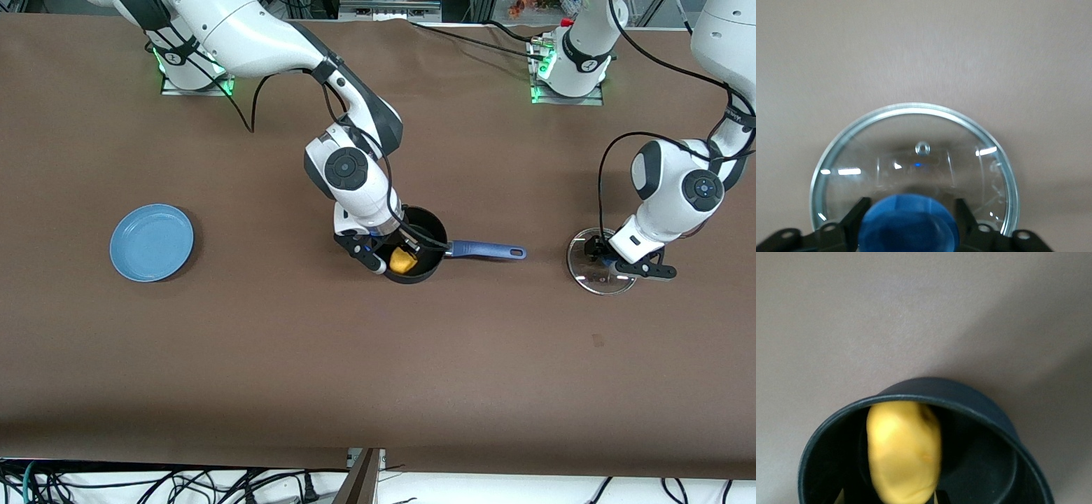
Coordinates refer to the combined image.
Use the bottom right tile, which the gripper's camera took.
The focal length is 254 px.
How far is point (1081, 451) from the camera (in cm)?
20.5
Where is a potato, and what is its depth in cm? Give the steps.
Pixel: (904, 454)
Edge pixels: (868, 458), (942, 454)
Apparent size = sqrt((942 - 868)^2 + (458 - 454)^2) = 74 px
Real size ≈ 5.1 cm
Distance = focal length * real size / apparent size = 254 * 5.1 / 74 = 17.5 cm
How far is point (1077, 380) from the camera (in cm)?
19.1
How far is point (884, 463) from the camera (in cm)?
17.1
